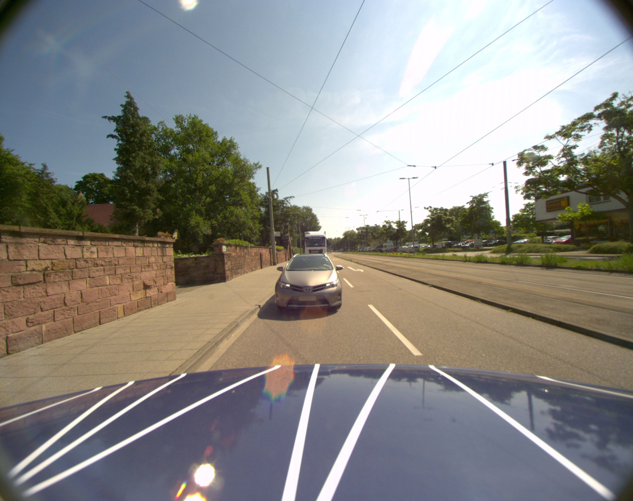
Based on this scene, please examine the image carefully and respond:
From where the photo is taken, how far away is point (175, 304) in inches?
285

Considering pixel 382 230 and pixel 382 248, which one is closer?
pixel 382 248

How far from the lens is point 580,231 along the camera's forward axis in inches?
1045

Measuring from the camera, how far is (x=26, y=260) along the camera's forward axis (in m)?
3.60

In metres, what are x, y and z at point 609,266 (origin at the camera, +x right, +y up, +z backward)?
(11.28, -0.52, -8.59)

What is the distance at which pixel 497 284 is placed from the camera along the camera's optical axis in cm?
841

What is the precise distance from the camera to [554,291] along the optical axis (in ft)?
22.6

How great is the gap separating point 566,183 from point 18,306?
28658mm

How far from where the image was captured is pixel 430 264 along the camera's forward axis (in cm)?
1837

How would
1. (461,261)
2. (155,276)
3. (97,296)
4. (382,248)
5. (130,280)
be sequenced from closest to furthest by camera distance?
(97,296) → (130,280) → (155,276) → (461,261) → (382,248)

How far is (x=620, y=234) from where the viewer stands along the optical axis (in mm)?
22639

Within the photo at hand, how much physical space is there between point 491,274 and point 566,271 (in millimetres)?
2811

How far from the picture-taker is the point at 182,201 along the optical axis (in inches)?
976

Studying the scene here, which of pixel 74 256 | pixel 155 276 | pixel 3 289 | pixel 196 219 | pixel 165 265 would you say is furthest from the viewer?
pixel 196 219

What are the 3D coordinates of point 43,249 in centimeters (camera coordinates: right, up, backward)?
(-474, 6, -384)

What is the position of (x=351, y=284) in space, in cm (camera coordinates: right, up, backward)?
(158, -150, -1046)

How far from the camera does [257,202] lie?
4208 centimetres

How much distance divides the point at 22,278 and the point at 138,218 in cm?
1100

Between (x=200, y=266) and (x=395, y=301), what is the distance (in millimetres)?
10084

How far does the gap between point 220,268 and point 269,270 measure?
6890 mm

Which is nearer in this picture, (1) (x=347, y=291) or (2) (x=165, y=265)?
(2) (x=165, y=265)

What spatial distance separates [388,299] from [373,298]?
49cm

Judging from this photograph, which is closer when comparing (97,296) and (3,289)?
(3,289)
